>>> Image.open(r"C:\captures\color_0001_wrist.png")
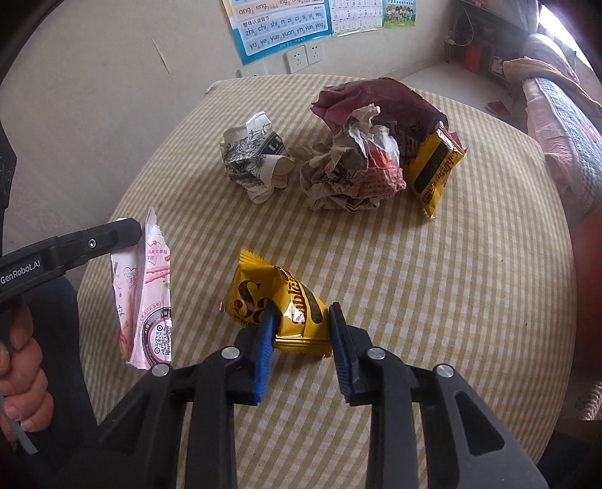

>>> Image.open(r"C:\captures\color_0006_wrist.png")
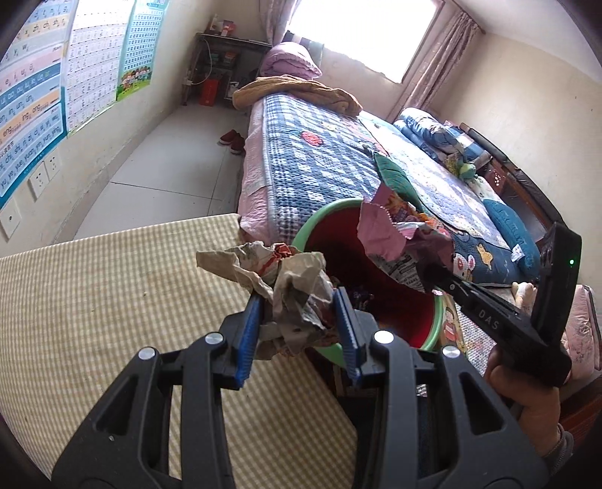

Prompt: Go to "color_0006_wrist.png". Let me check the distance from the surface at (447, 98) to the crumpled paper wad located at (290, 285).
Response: 3504 millimetres

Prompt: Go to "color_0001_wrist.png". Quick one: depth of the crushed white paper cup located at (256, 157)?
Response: 161 millimetres

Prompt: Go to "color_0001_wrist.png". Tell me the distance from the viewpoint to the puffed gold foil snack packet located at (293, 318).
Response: 107 millimetres

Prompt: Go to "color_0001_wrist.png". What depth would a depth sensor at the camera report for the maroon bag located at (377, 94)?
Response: 134 millimetres

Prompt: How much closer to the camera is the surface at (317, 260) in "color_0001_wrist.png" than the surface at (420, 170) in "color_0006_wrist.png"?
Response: 945 millimetres

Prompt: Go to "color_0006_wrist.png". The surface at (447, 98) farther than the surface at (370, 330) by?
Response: 2167 millimetres

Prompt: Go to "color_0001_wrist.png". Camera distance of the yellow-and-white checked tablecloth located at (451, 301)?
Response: 132 millimetres

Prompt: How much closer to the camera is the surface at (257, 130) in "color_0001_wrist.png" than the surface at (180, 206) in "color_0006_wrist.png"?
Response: 800 millimetres

